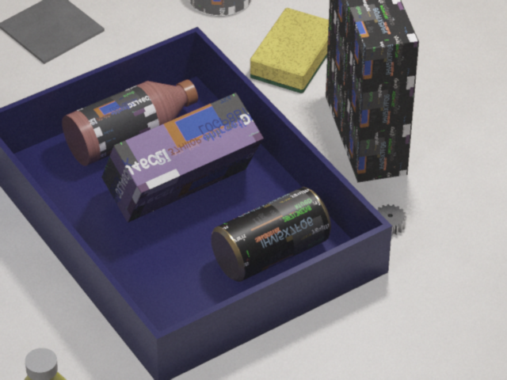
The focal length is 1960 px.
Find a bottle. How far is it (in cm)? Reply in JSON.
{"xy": [123, 118], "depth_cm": 228.1}
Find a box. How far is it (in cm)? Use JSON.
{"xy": [181, 157], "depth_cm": 219.3}
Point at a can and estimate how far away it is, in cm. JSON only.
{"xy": [271, 233], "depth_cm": 214.7}
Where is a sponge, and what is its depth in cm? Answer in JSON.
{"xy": [291, 51], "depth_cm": 240.9}
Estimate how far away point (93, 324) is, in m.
2.13
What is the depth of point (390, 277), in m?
2.19
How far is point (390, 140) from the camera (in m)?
2.25
